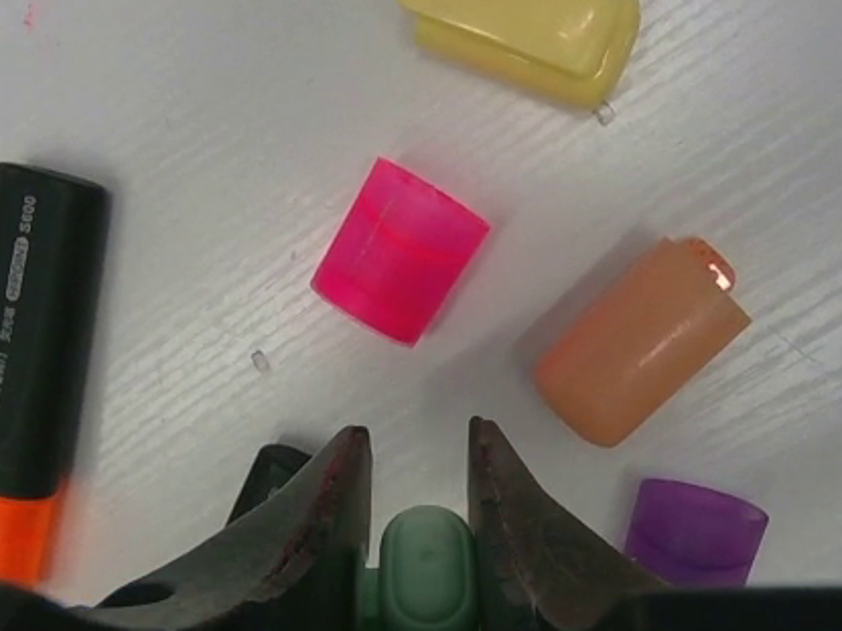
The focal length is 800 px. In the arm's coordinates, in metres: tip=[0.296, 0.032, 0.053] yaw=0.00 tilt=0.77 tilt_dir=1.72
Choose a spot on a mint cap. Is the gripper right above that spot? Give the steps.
Mint cap: at (427, 609)
Going straight down, the gripper lands at: (443, 410)
Offset right in the picture ≈ 0.008 m
Offset up in the picture ≈ -0.013 m
Picture right, in the arm's axes = (cos(yaw), sin(yaw)) = (cos(0.00), sin(0.00)) = (1.000, 0.000)
Picture up, in the arm's axes = (-sin(yaw), cos(yaw)) = (0.000, 1.000)
Move = offset right × picture right + offset up × picture up = 0.008 × (1.000, 0.000) + (-0.013) × (0.000, 1.000) = (0.008, -0.013) m
New position = tip + move = (0.296, 0.032) + (0.008, -0.013) = (0.304, 0.019) m
Length of the move = √(0.008² + (-0.013)²) = 0.015 m
Lined up (within 0.02 m)? 0.015 < 0.02, so yes
